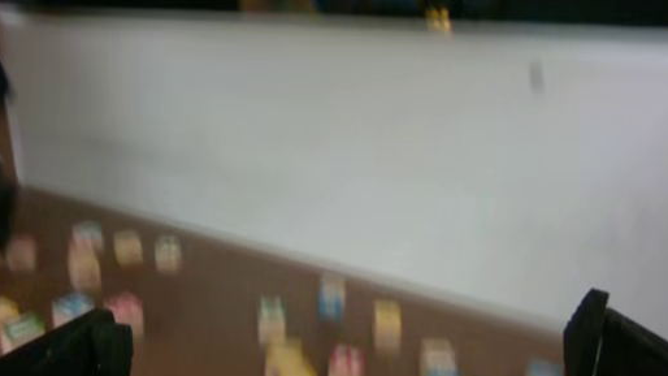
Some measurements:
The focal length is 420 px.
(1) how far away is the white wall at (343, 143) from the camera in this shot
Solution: 25.8 in or so.
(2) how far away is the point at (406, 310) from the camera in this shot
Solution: 23.0 in or so.
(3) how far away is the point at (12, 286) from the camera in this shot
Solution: 20.7 in or so.
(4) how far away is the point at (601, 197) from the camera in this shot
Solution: 21.1 in or so.
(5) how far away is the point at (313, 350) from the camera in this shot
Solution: 18.7 in or so.
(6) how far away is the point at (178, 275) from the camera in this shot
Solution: 23.9 in or so.
